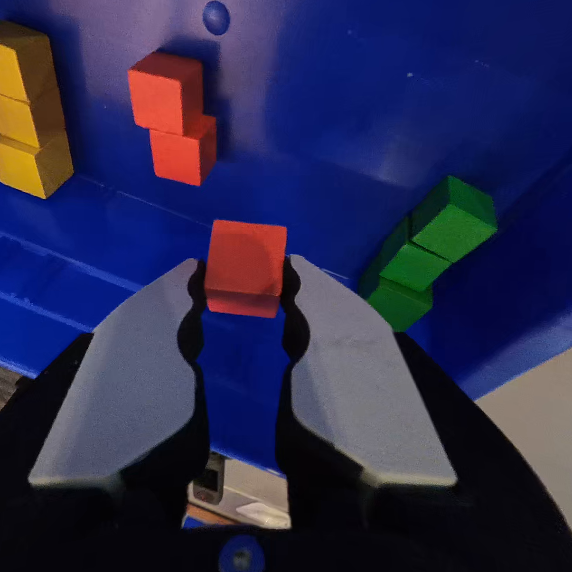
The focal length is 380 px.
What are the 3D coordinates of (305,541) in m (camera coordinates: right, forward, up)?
(0.002, 0.050, -0.034)

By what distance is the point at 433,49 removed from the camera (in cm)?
12.6

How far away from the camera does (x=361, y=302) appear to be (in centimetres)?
10.5

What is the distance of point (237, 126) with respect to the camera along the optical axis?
156 mm

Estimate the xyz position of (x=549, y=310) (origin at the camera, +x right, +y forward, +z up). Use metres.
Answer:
(0.082, 0.131, -0.008)

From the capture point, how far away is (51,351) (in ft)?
0.47

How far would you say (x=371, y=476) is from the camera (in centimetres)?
6.3

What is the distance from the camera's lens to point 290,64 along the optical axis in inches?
5.37

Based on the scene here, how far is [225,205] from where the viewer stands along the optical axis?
7.32 inches

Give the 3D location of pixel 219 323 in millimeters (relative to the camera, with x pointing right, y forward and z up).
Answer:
(-32, 171, -18)

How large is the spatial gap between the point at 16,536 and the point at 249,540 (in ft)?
0.11

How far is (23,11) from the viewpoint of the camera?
140mm

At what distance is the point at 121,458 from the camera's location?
0.06 metres
